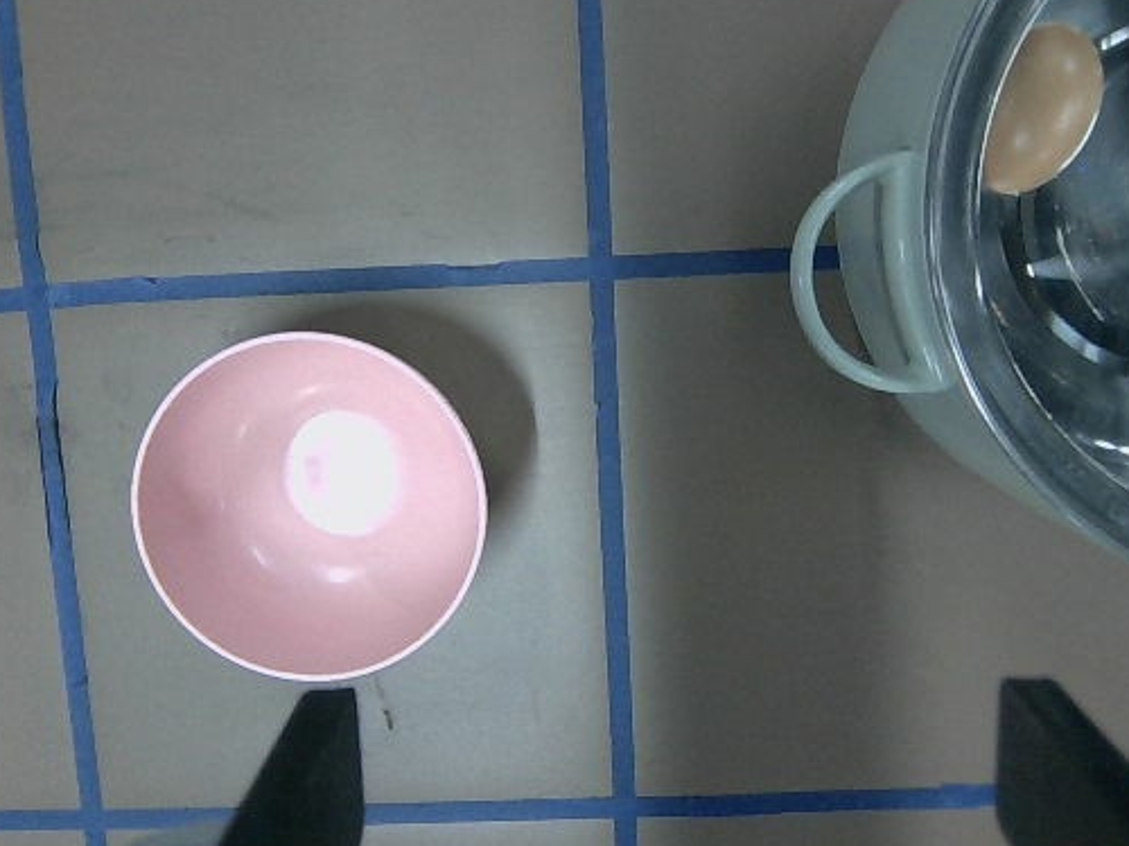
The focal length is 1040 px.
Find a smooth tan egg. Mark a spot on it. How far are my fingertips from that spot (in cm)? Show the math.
Where the fingertips would meet: pixel (669, 707), depth: about 16.0 cm
Smooth tan egg: pixel (1051, 93), depth: about 34.5 cm
Forward = object depth - fingertip depth = 34.5 - 16.0 = 18.5 cm
Right of the fingertips: about 14.0 cm
Down from the fingertips: about -13.6 cm
Distance = sqrt(forward^2 + right^2 + down^2) = sqrt(18.5^2 + 14.0^2 + (-13.6)^2) = 26.9 cm
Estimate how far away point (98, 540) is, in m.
0.45
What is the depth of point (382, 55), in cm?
42.6
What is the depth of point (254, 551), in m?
0.43
